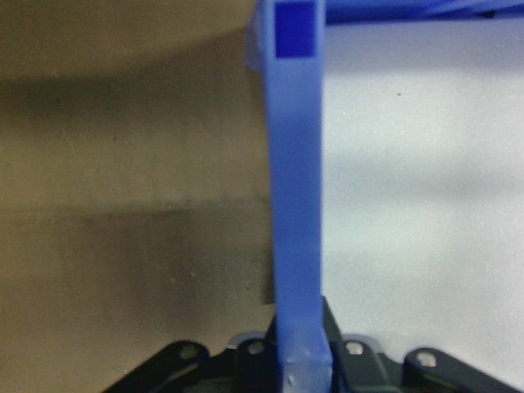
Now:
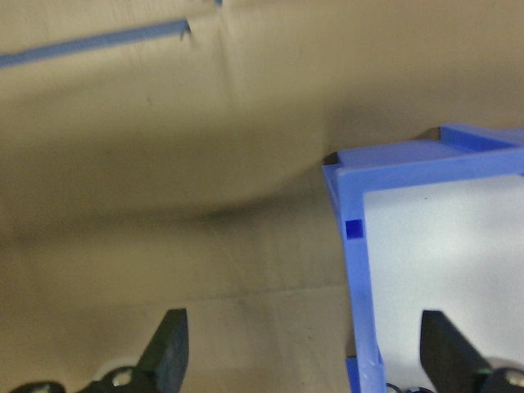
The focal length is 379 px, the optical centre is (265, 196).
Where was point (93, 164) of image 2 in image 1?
out of view
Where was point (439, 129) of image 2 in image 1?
out of view
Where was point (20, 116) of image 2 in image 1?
out of view
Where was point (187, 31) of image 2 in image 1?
out of view
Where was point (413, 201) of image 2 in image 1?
[364, 82]
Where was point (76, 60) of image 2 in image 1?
out of view
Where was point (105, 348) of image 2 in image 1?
out of view
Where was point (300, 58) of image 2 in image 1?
out of view
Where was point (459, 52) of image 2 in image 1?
out of view
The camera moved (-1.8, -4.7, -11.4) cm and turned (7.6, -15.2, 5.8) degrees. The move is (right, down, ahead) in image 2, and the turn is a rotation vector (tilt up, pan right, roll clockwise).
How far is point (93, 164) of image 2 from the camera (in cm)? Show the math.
In image 1: out of view, so can't triangulate
Depth ≈ 33.1 cm
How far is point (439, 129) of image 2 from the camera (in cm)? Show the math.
In image 1: out of view, so can't triangulate
Depth ≈ 30.0 cm
